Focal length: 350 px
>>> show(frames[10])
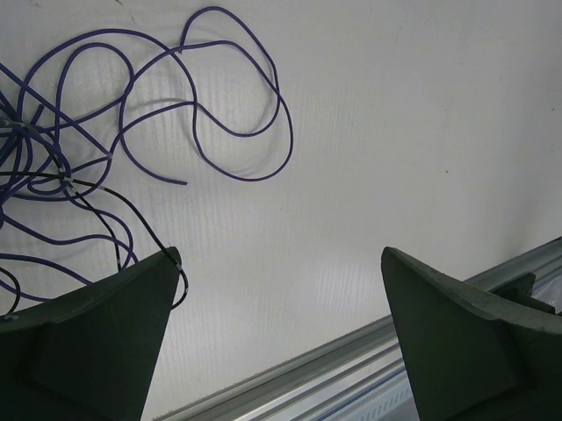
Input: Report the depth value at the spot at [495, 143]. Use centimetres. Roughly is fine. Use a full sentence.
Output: Relative to the camera, the spot at [495, 143] sits at a depth of 39 cm.
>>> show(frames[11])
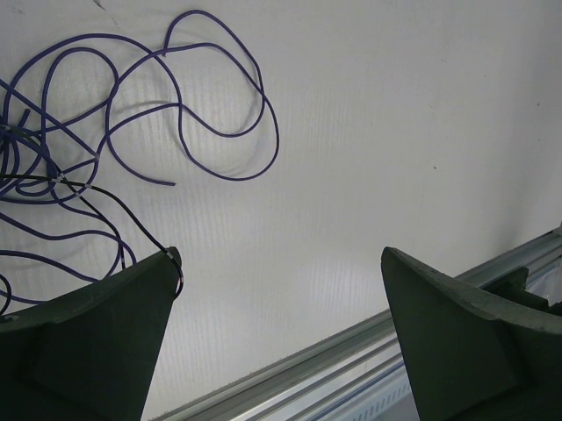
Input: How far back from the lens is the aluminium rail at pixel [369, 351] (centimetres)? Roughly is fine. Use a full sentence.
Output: In camera coordinates, the aluminium rail at pixel [369, 351] has a depth of 40 cm.
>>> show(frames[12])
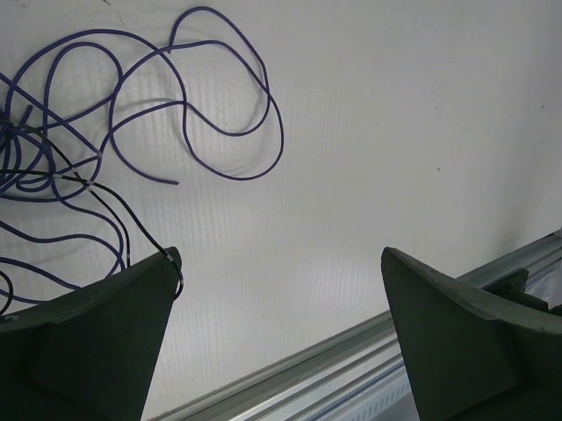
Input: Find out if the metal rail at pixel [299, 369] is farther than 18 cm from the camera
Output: Yes
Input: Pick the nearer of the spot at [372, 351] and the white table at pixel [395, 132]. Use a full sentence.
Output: Of the spot at [372, 351] and the white table at pixel [395, 132], the shallower in depth is the white table at pixel [395, 132].
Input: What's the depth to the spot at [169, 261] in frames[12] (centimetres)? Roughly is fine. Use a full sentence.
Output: From where the picture was taken, the spot at [169, 261] in frames[12] is about 14 cm away.
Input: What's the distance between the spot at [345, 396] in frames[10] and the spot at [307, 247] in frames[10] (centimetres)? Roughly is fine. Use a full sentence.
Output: The spot at [345, 396] in frames[10] and the spot at [307, 247] in frames[10] are 22 cm apart.
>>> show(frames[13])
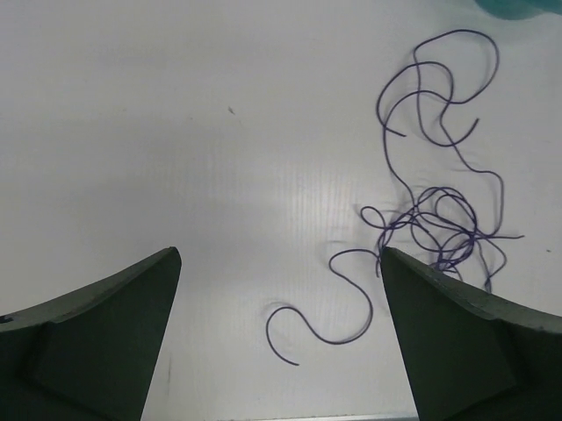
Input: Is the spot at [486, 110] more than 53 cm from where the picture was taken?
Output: No
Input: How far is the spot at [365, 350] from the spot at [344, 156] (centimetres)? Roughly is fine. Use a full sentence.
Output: The distance from the spot at [365, 350] to the spot at [344, 156] is 18 cm.
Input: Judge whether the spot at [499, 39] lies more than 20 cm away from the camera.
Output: Yes
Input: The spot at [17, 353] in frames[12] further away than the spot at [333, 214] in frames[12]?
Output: No
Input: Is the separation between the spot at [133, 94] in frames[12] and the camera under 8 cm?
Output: No
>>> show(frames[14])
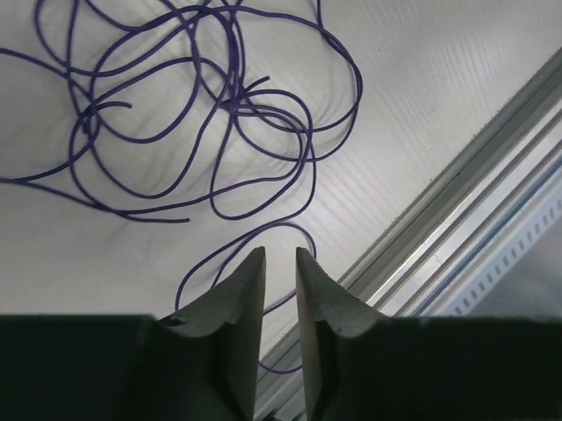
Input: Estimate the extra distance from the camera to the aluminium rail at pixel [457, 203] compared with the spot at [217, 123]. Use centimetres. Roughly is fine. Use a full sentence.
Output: The aluminium rail at pixel [457, 203] is more remote from the camera than the spot at [217, 123] by 10 cm.
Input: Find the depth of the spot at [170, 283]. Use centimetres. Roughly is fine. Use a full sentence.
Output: From where the picture was taken, the spot at [170, 283] is about 19 cm away.
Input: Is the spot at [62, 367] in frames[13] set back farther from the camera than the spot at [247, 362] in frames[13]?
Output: No
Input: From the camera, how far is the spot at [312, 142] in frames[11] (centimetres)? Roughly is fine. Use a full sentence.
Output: Relative to the camera, the spot at [312, 142] in frames[11] sits at a depth of 26 cm.
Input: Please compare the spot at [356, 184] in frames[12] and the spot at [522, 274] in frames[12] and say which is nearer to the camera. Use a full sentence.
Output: Between the spot at [356, 184] in frames[12] and the spot at [522, 274] in frames[12], the lens is nearest to the spot at [356, 184] in frames[12].
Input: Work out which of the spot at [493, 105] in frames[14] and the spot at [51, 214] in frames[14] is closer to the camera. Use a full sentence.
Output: Comparing the spot at [493, 105] in frames[14] with the spot at [51, 214] in frames[14], the nearer to the camera is the spot at [51, 214] in frames[14].
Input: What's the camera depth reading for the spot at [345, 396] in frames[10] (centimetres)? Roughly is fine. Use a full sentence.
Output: The spot at [345, 396] in frames[10] is at a depth of 39 cm.
